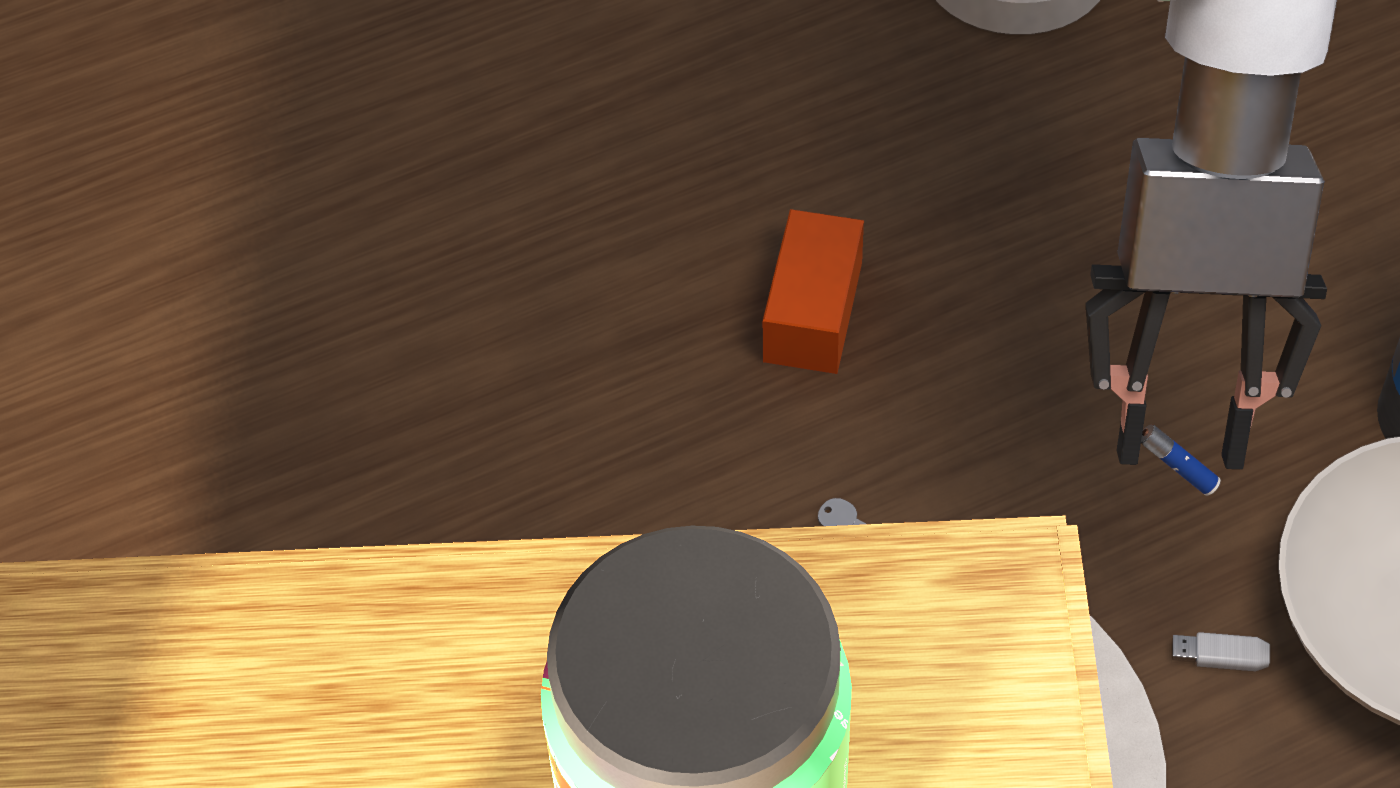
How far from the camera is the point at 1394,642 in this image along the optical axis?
4.181 ft

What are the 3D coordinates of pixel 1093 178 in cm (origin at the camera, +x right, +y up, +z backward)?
(22.4, 12.3, -145.0)

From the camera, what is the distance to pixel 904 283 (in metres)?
1.412

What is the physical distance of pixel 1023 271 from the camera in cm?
141.4

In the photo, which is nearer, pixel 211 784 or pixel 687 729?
pixel 687 729

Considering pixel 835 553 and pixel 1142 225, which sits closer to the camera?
pixel 835 553

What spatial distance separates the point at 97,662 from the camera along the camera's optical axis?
27.34 inches

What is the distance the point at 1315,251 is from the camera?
1.416 meters

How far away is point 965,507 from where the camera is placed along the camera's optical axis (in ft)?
4.364

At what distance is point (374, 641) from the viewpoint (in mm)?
696

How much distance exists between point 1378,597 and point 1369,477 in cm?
6.1

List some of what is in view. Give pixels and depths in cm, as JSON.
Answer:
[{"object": "USB stick", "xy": [1222, 651], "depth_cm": 126.8}, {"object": "block", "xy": [813, 291], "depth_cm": 136.1}]

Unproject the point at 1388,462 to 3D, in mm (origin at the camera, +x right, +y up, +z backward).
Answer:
(351, -35, -1298)

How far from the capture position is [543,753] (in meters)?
0.675

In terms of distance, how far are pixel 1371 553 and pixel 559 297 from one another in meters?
0.456

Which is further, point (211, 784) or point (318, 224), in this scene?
point (318, 224)

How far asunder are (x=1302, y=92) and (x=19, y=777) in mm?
1003

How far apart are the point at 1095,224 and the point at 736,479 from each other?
26.2cm
